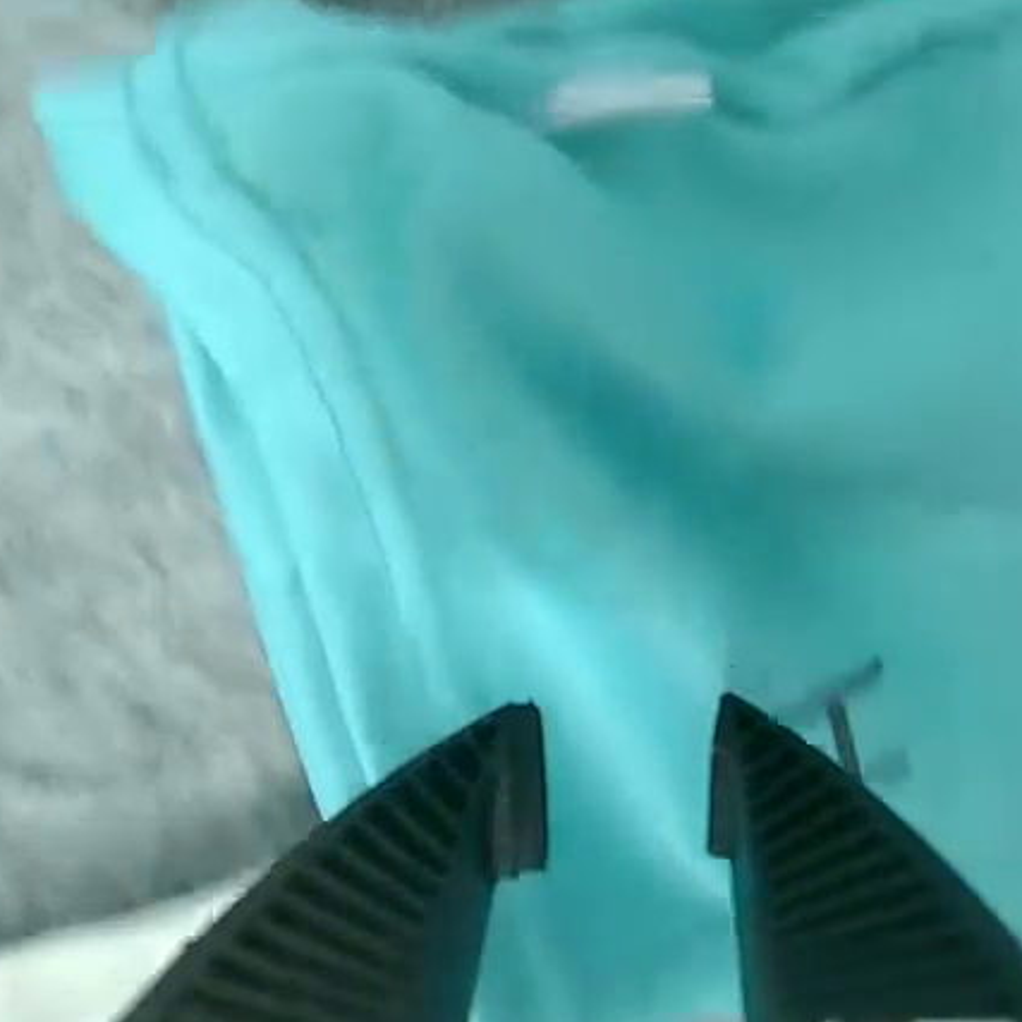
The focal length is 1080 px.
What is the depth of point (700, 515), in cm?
13.9
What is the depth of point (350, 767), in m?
0.147
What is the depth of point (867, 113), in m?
0.126
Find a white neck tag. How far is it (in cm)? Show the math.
Pixel: (630, 96)
Endpoints: (545, 106), (712, 84)
Apparent span = √((712 − 545)² + (106 − 84)²) = 168 px
True span ≈ 1.9 cm
Depth = focal length × true span / apparent span = 1080 × 1.9 / 168 = 12.2 cm
